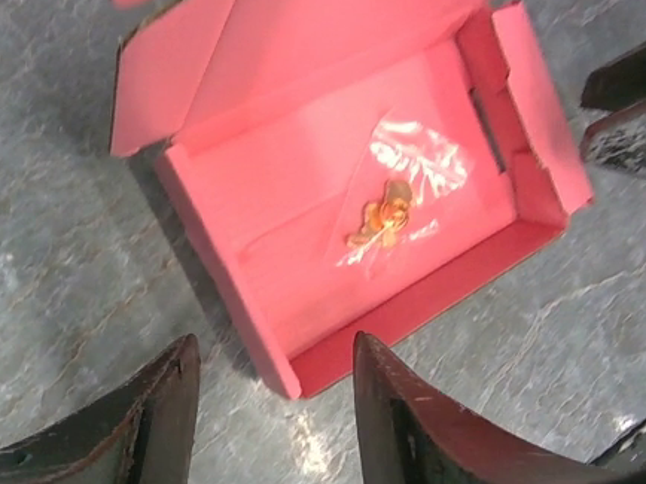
**Question:** Which is closer to where the photo was taken from, the spot at pixel [17, 107] or the spot at pixel [430, 167]?
**Answer:** spot at pixel [17, 107]

**Question:** I'd like to know which is nearer the camera: the spot at pixel [33, 160] or the spot at pixel [456, 389].
**Answer:** spot at pixel [33, 160]

**Question:** What's the camera depth reading for the spot at pixel [518, 472] (centimetres)?
**Answer:** 6.6

**Question:** Please compute the straight-line distance between the spot at pixel [456, 389] and the spot at pixel [17, 107]. Answer in centimetres.
**Answer:** 18.1

